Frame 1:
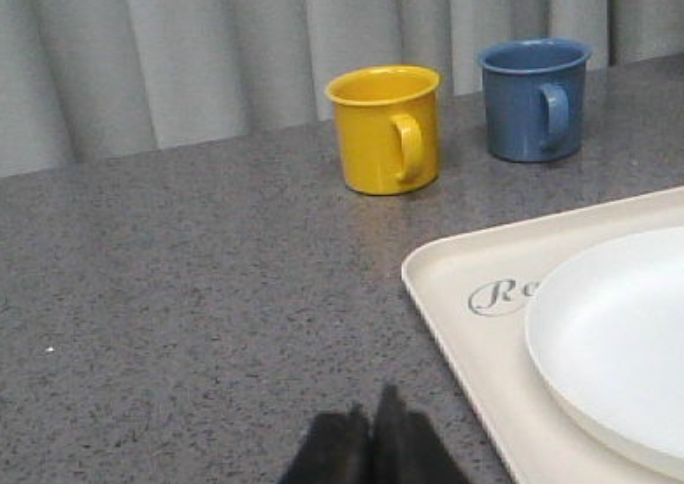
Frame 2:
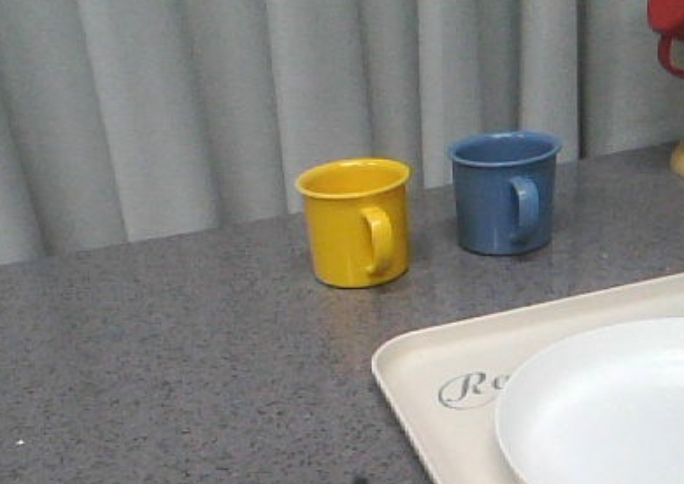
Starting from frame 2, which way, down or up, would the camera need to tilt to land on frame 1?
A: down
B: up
A
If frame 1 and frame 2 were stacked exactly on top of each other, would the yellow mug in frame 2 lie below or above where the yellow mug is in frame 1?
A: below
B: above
A
